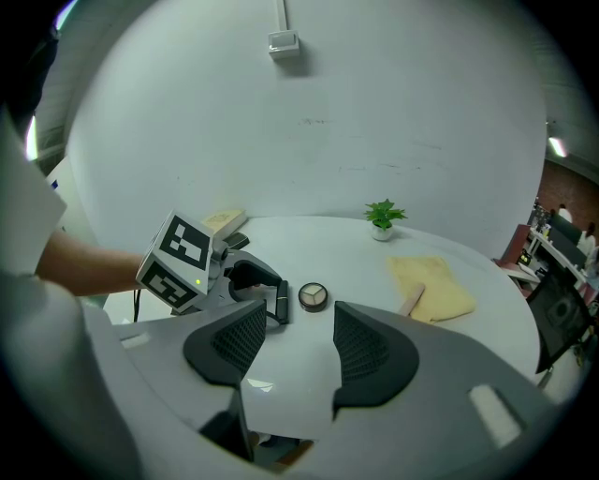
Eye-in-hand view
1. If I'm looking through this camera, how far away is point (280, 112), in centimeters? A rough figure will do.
35 cm
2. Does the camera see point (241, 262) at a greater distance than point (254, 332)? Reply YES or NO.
YES
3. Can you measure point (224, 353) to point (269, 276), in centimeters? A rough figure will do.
19 cm
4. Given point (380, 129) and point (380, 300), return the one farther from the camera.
point (380, 129)
